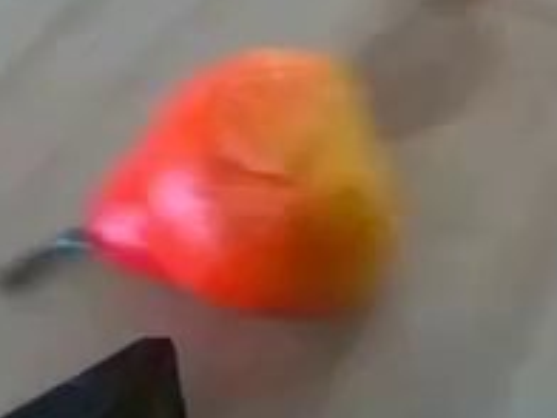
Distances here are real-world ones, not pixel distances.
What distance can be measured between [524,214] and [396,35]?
32mm

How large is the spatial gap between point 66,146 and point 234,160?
4.0 centimetres

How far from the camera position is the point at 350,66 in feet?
0.422

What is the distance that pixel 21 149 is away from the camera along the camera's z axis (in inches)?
4.91

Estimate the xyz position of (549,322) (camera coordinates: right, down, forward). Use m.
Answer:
(0.033, 0.014, 0.110)

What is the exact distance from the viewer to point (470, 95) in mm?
126

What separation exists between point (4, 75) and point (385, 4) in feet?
0.179

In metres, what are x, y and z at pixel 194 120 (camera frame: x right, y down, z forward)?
(-0.008, -0.009, 0.096)

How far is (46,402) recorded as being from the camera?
87 millimetres

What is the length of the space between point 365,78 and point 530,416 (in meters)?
0.051

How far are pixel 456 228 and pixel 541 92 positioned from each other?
0.082 feet

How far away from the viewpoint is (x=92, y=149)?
0.407 ft

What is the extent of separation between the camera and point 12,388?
0.359 ft

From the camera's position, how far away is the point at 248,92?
96 millimetres

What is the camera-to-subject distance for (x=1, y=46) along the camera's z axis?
13.2cm

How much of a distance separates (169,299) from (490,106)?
0.050m

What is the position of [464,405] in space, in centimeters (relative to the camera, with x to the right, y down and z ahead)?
(2.2, 2.3, 10.6)

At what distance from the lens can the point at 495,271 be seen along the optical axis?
0.114 meters
